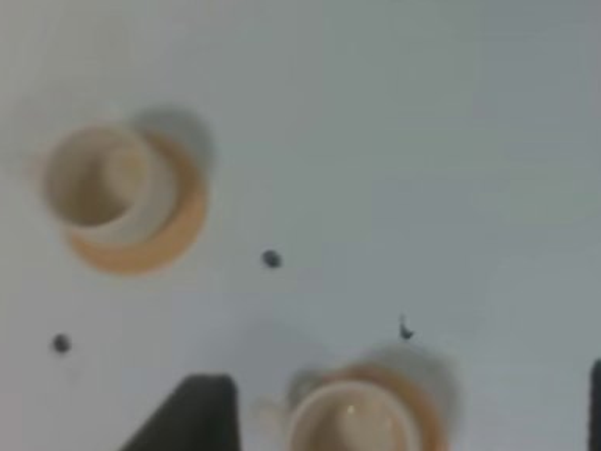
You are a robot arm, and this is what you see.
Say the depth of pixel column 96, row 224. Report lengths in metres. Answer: 0.464 m
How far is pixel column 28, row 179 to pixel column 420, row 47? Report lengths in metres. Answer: 0.215 m
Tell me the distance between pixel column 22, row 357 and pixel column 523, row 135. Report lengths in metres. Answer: 0.270 m
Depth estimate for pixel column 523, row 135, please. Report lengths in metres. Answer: 0.457 m
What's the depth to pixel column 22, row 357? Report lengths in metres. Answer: 0.483 m
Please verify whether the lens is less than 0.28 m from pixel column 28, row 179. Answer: No
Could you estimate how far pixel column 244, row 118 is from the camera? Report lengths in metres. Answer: 0.489 m
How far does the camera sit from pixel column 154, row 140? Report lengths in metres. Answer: 0.489 m
